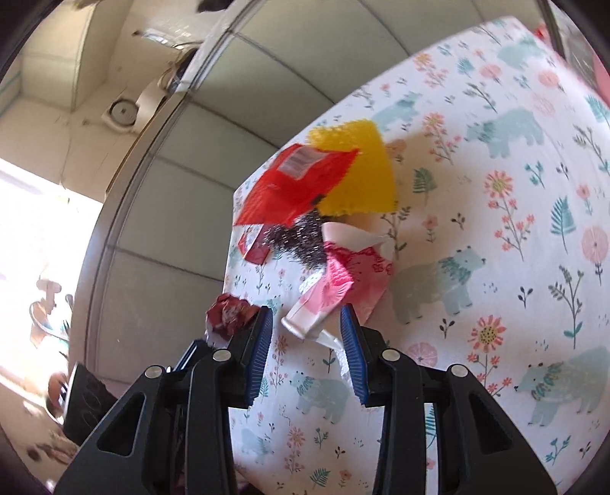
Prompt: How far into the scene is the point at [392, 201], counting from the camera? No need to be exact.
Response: Maybe 6 inches.

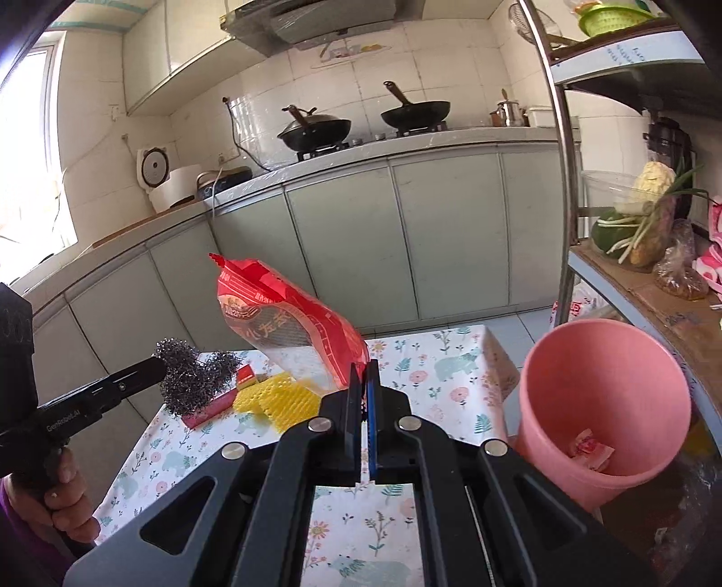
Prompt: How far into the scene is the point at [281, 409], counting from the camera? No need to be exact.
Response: Maybe 11 inches.

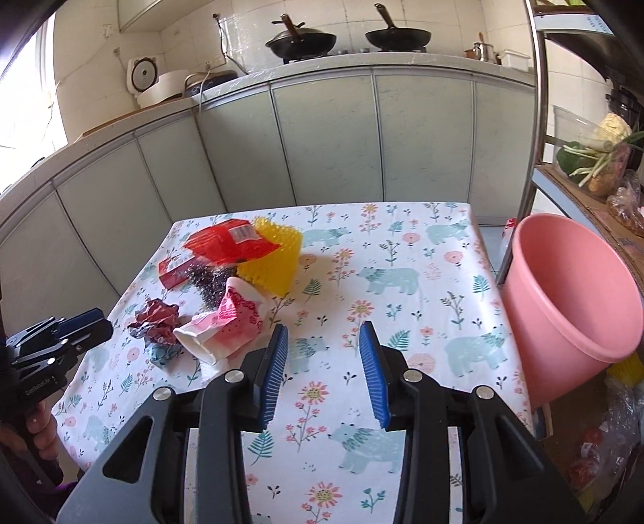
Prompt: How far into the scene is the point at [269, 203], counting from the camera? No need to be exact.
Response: Maybe 45 inches.

